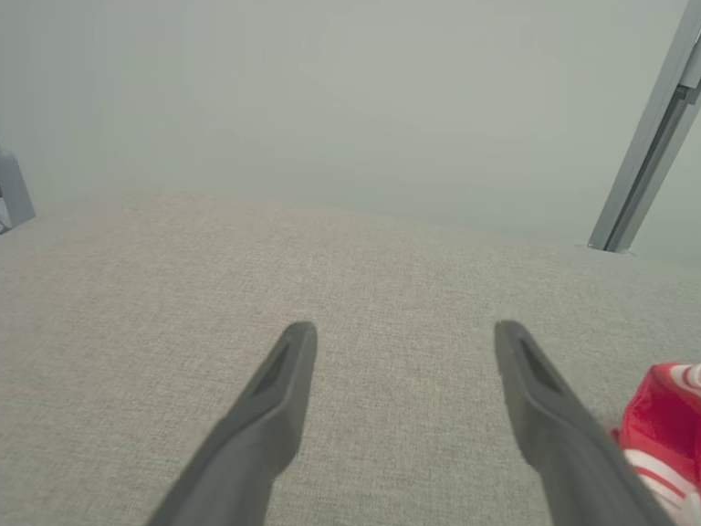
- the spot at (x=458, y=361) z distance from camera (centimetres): 23.8
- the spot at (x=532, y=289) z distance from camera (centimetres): 30.8
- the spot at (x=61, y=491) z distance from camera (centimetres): 17.5
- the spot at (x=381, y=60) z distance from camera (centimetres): 60.6
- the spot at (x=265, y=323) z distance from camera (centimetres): 26.1
